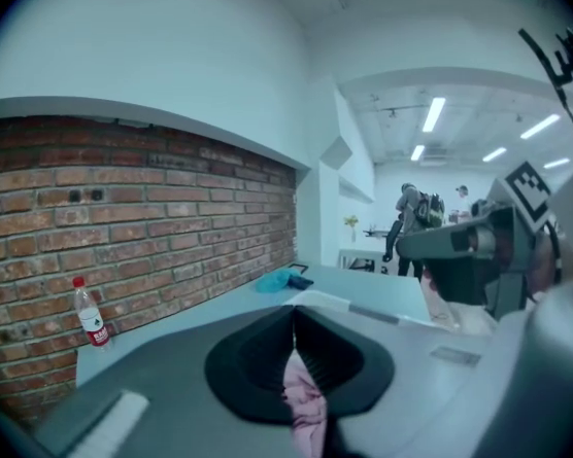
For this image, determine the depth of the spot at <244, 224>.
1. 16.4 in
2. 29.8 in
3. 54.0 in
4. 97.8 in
2. 29.8 in
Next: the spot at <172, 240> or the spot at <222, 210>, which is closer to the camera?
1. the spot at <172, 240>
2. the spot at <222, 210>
1. the spot at <172, 240>
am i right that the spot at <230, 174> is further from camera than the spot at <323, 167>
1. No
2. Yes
1. No
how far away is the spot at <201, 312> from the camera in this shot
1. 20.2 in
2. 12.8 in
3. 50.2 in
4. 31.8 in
1. 20.2 in
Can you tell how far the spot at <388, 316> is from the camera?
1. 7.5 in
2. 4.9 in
1. 7.5 in
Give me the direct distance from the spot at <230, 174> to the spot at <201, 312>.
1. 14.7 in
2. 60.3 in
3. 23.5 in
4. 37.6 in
3. 23.5 in
